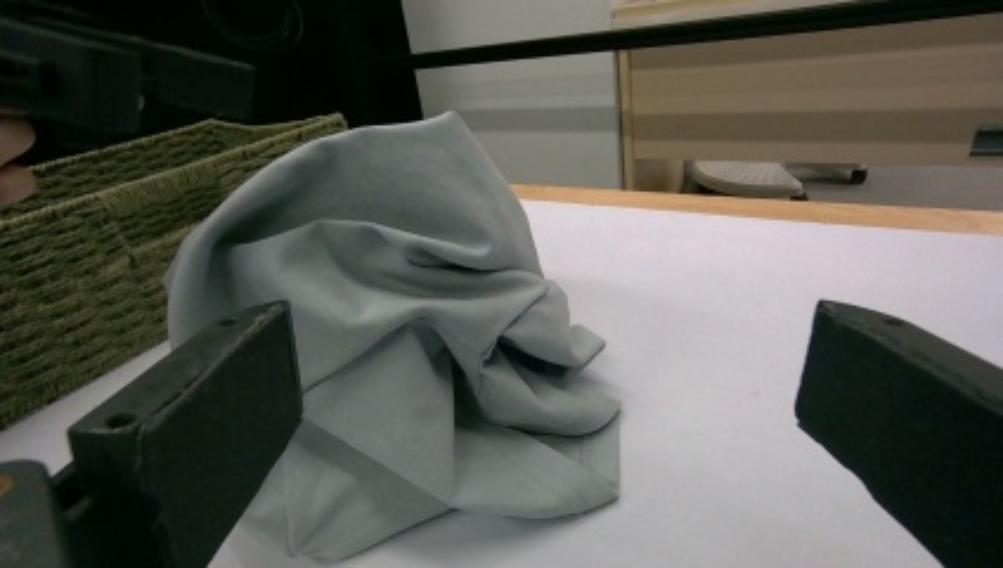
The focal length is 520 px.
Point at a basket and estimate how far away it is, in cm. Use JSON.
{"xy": [93, 235], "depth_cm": 35.7}
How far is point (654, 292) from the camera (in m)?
0.360
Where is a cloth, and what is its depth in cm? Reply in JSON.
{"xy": [429, 261], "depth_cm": 22.6}
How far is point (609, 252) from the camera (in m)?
0.422
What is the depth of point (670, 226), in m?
0.445
